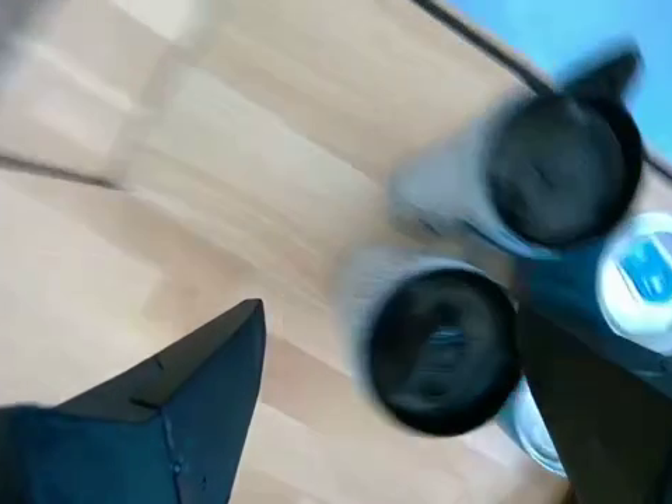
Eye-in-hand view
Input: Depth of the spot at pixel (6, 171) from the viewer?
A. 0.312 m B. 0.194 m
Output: A
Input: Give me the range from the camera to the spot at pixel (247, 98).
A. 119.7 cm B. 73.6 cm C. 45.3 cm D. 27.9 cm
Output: D
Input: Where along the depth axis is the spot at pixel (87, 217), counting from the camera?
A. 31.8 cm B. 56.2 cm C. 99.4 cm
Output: A
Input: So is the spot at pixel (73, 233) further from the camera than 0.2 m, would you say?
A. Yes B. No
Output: A
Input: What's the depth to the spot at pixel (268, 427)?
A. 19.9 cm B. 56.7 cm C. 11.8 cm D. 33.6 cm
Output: D
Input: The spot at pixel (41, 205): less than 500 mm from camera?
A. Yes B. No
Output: A
